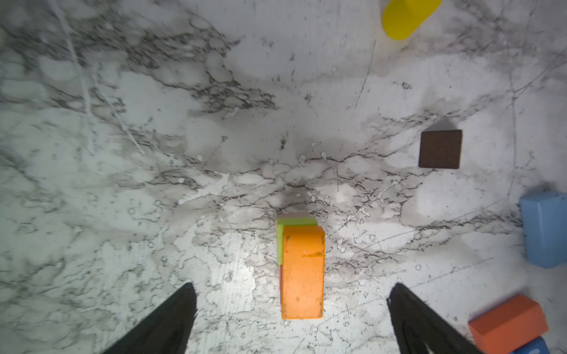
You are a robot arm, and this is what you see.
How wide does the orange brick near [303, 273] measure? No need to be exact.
Roughly 3 cm.
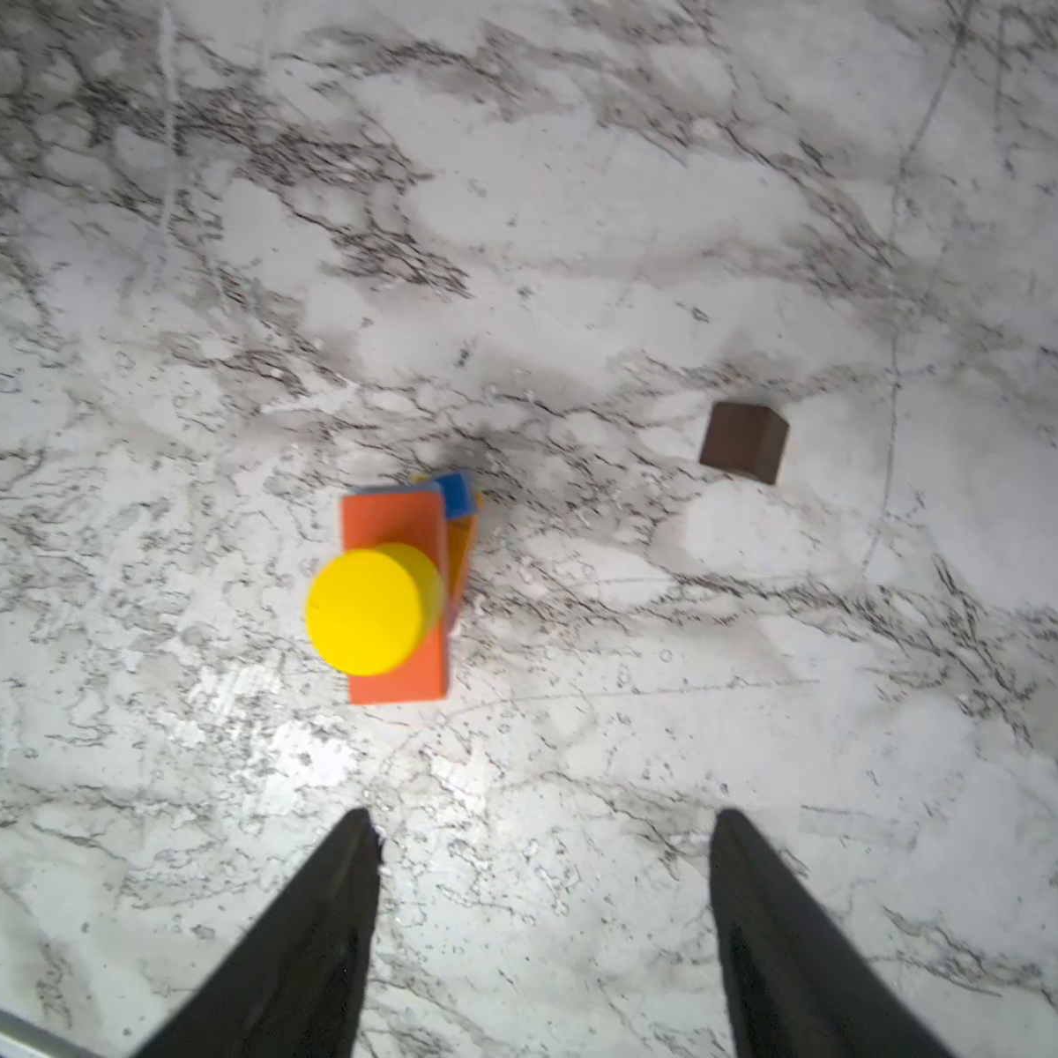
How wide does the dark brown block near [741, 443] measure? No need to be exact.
Roughly 4 cm.
